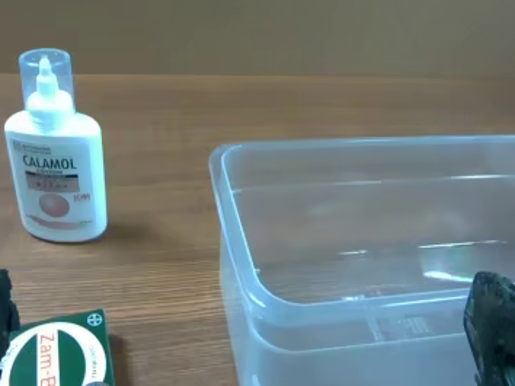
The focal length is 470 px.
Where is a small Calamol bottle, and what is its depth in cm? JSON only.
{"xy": [53, 134], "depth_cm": 29.4}
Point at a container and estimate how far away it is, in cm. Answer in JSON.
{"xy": [368, 222], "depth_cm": 34.8}
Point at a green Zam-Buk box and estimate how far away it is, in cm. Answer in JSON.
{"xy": [58, 353], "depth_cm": 23.8}
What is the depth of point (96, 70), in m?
0.609
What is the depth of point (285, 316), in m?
0.189
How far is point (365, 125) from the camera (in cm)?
54.7
